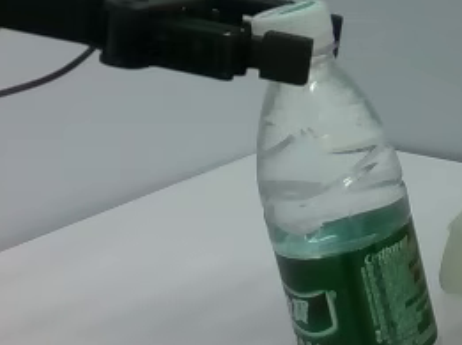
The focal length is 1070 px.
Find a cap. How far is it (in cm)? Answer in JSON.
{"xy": [308, 16], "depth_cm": 42.7}
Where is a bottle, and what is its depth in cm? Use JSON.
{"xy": [330, 170], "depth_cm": 42.2}
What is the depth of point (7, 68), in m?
0.84
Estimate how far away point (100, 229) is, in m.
0.83
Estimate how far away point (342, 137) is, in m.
0.43
